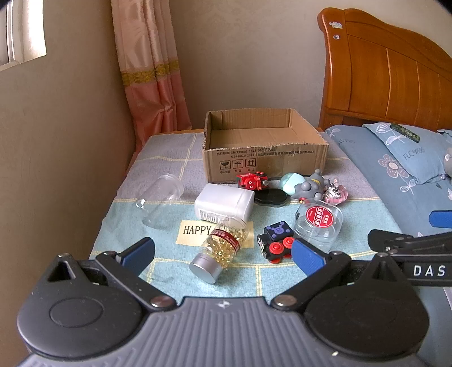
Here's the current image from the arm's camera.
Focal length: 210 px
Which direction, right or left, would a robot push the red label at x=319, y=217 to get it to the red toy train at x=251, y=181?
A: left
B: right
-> A
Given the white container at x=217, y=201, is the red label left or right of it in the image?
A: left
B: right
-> B
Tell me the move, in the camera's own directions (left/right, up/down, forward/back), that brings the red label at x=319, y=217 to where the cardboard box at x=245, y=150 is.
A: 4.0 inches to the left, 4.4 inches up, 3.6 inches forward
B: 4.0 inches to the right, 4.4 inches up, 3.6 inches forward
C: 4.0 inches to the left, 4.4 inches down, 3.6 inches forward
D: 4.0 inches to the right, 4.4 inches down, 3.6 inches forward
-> A
